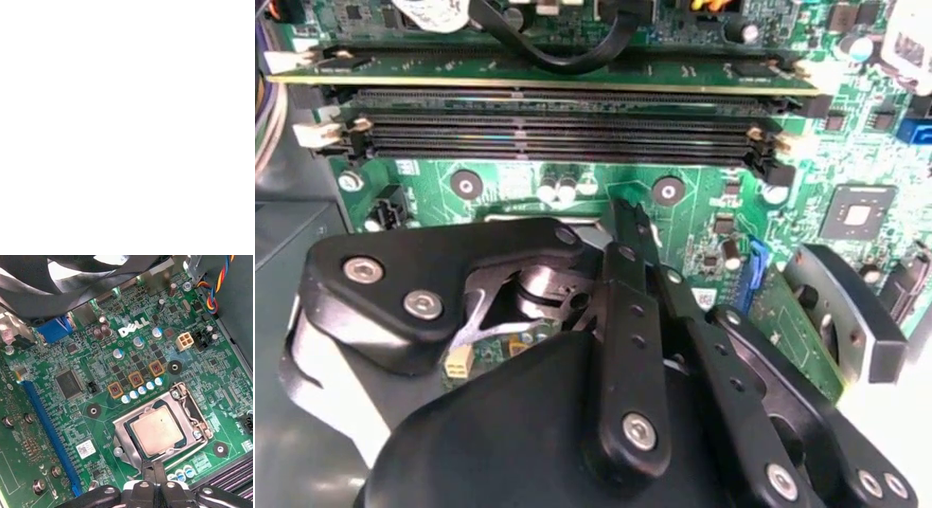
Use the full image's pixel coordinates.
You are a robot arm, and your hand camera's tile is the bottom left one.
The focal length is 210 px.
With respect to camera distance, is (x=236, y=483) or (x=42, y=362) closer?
(x=236, y=483)

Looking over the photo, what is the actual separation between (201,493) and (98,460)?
0.099 meters

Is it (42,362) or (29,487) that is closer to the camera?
(29,487)

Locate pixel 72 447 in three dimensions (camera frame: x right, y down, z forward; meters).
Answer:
(-0.044, 0.053, 0.170)

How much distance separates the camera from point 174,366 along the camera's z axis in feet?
0.561

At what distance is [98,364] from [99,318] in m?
0.037

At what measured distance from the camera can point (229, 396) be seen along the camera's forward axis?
166mm

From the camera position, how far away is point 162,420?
0.161 metres

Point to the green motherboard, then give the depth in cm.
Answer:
[129, 377], 16.5 cm

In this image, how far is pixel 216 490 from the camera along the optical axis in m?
0.088

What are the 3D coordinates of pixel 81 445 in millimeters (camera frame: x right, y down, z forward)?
(-36, 51, 170)

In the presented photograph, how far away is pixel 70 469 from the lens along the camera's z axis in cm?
16.3

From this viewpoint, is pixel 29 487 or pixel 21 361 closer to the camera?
pixel 29 487

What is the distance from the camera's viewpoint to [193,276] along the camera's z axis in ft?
0.584

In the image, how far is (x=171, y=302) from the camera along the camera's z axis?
0.581ft

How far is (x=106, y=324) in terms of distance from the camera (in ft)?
0.562

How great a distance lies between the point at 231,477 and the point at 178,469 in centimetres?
4.0

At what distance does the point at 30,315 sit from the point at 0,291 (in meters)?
0.018
